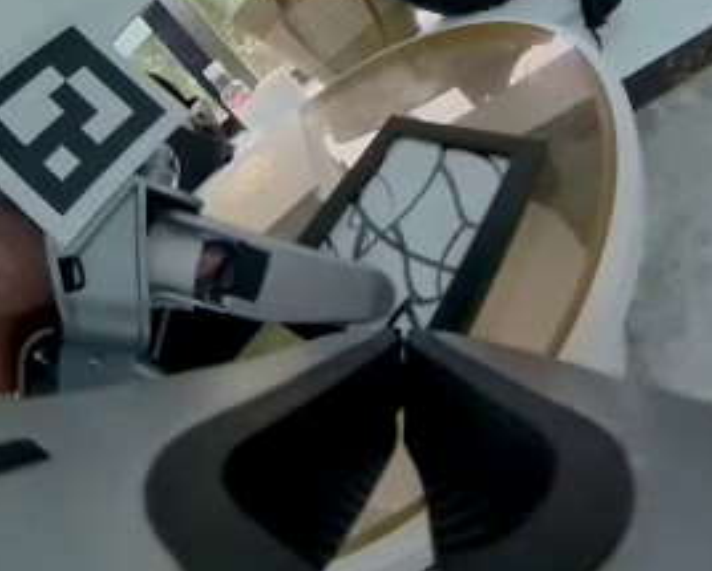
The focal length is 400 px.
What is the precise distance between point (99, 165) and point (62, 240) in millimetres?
25

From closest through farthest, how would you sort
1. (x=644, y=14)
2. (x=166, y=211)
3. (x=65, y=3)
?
(x=166, y=211)
(x=644, y=14)
(x=65, y=3)

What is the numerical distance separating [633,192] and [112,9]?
105.7 centimetres

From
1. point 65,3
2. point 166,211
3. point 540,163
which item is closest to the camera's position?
point 166,211

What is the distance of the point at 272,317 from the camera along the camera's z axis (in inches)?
6.62

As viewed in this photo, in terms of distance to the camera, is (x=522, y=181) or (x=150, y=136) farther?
(x=522, y=181)

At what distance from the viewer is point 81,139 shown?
0.357 ft

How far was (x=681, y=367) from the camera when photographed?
1.482 ft

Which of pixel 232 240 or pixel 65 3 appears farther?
pixel 65 3

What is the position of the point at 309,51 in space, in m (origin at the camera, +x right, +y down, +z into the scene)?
(-0.098, -0.421, 0.654)

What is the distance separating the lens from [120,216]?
0.120m

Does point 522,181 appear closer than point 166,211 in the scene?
No

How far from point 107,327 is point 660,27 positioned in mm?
883

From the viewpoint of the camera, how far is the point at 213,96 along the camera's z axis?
92.2 centimetres

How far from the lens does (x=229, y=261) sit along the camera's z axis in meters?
0.154

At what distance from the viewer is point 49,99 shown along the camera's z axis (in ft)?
0.339

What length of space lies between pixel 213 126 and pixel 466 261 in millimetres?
892

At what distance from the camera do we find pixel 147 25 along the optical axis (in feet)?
2.528

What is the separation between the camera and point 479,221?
20.0 centimetres

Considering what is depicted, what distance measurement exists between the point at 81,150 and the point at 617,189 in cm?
20.8

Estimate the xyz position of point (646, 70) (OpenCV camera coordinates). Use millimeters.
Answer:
(576, -380, 581)

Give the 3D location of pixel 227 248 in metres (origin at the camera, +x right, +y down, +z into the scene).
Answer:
(-0.049, -0.012, 0.153)

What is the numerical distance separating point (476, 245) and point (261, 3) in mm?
667
